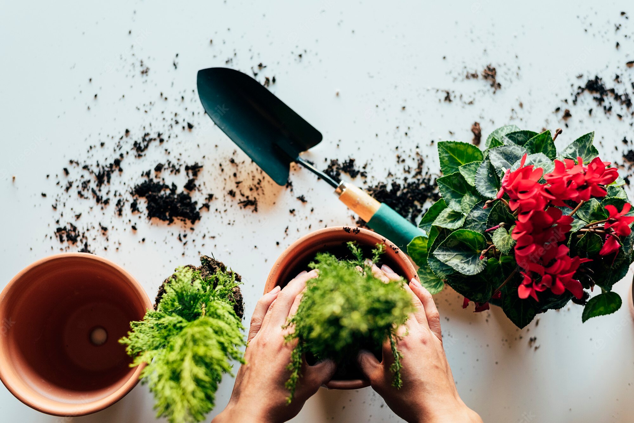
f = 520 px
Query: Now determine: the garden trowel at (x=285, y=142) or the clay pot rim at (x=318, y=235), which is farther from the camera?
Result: the garden trowel
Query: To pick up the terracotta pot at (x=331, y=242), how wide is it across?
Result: 0.154 metres
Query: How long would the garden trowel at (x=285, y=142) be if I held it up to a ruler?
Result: 0.309 metres
